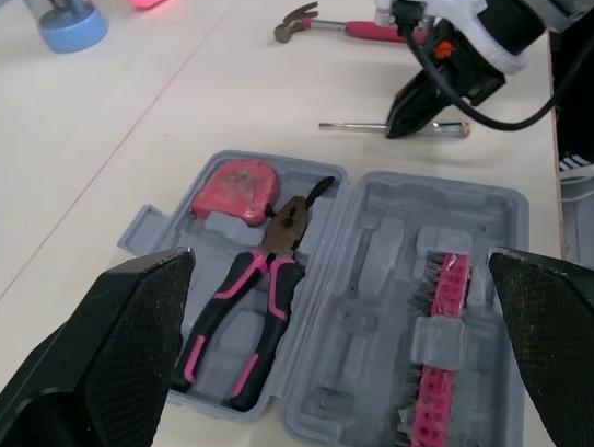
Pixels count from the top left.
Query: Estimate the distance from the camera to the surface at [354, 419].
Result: 0.233 m
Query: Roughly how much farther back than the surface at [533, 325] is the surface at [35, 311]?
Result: 0.232 m
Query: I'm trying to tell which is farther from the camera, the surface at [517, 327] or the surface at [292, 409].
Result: The surface at [292, 409]
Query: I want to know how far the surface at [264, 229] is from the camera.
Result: 0.323 m
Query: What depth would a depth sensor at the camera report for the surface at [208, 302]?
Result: 0.282 m
